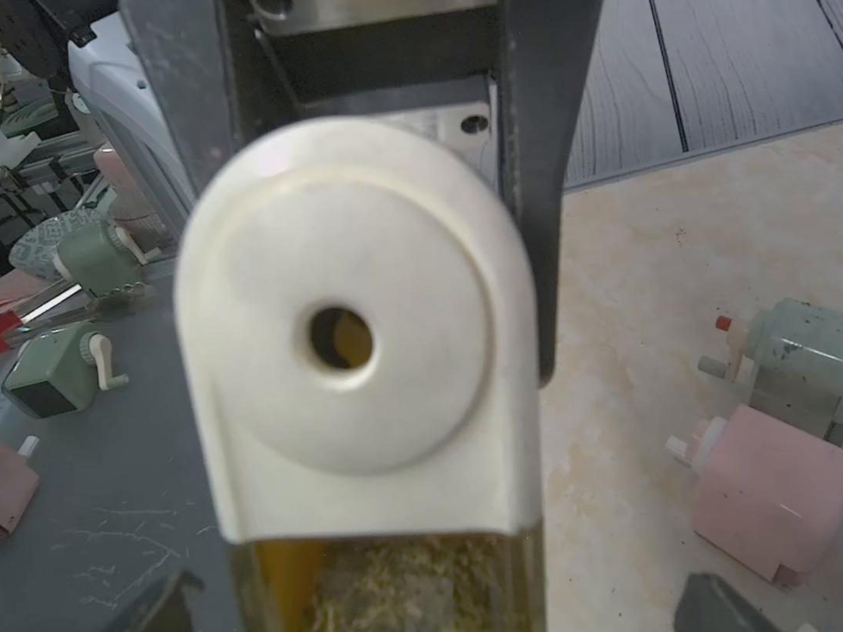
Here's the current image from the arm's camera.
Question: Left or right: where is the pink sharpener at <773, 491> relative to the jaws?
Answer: Right for the pink sharpener at <773, 491>.

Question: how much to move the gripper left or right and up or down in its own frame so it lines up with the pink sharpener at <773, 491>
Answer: Shift 0.170 m to the right and 0.118 m down.

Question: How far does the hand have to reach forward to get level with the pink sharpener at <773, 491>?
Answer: The pink sharpener at <773, 491>: 0.136 m.

